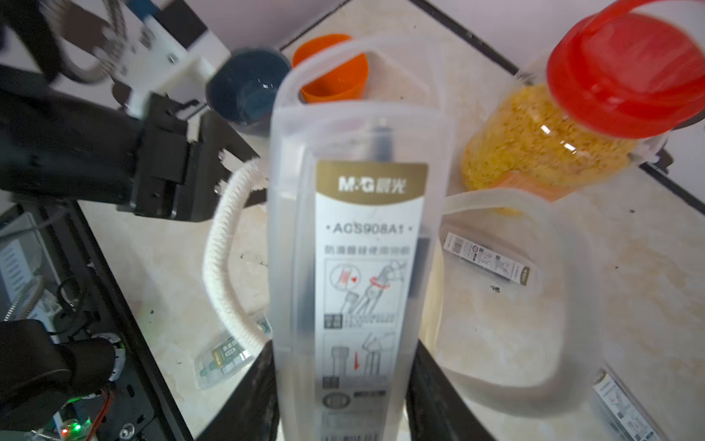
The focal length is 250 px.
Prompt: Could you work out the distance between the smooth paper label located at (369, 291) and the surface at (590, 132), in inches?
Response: approximately 10.8 inches

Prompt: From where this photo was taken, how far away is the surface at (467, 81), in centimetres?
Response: approximately 45.3 centimetres

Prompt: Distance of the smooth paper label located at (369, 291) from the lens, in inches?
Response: approximately 2.5 inches

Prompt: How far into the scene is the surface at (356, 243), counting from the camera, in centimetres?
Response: approximately 6.1 centimetres

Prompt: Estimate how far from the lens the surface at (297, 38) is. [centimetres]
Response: approximately 53.0 centimetres

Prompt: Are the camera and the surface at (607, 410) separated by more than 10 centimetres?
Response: yes

